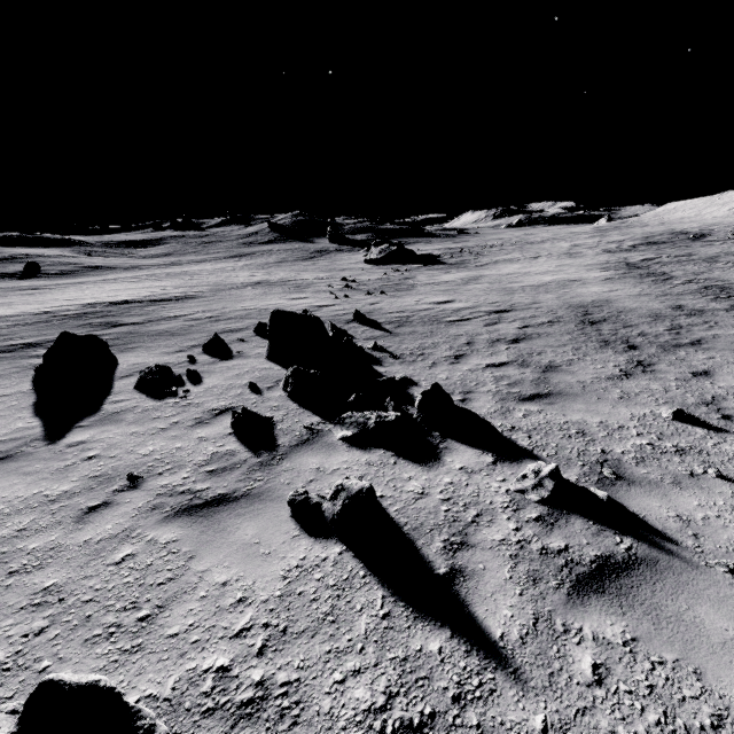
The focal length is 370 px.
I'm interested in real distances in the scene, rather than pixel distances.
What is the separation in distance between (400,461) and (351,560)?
5.85 feet

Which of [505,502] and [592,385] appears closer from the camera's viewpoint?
[505,502]

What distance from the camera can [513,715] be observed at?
2.30m

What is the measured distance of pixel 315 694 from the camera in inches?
96.3

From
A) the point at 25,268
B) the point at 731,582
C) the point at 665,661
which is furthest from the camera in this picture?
the point at 25,268

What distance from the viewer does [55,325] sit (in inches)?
637

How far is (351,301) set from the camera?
60.4 feet

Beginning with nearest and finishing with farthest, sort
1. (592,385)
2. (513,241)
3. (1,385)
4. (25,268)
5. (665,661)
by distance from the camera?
(665,661), (592,385), (1,385), (25,268), (513,241)

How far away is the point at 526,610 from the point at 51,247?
9689 centimetres

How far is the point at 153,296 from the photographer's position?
911 inches

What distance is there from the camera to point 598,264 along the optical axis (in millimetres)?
26125

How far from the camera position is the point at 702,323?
36.7 feet

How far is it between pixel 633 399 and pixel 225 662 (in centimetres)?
735

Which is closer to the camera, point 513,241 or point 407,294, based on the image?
point 407,294

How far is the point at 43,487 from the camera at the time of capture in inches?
188

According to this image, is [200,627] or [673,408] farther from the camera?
[673,408]

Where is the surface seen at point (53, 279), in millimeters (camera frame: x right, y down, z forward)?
(-34268, -9585, 40094)

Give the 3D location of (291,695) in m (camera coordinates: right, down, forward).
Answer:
(-0.50, 2.19, 2.45)

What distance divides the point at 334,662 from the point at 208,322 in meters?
14.6

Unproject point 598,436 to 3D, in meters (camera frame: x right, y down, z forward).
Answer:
(3.48, 1.05, 5.53)

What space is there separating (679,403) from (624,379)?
4.00 feet

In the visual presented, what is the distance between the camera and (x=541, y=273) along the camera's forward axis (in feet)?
78.2

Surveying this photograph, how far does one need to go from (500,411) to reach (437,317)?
8.09 meters
